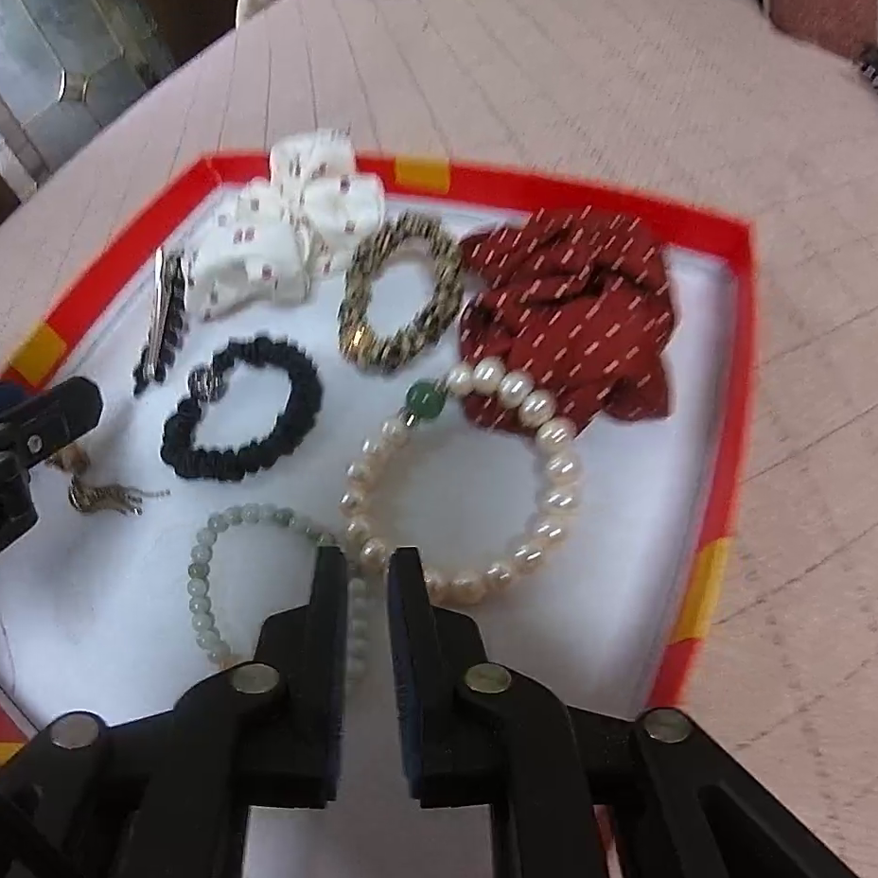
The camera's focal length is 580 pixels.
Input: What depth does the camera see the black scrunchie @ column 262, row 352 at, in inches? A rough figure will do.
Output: 8 inches
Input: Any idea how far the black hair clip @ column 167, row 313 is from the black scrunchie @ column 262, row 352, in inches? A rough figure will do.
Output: 2 inches
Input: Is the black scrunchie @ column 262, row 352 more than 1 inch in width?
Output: yes
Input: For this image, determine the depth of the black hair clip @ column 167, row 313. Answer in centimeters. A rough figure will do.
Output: 23 centimeters
